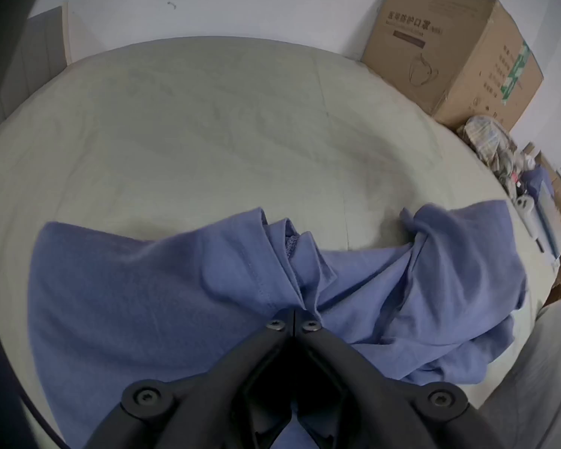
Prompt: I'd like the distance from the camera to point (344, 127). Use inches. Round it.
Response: 11 in.

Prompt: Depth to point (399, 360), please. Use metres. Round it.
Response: 0.10 m.

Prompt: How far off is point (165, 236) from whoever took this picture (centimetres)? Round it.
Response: 14 cm.

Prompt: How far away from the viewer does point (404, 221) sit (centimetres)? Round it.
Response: 19 cm.

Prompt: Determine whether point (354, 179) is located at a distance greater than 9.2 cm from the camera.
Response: Yes.

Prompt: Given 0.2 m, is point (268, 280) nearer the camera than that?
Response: Yes.

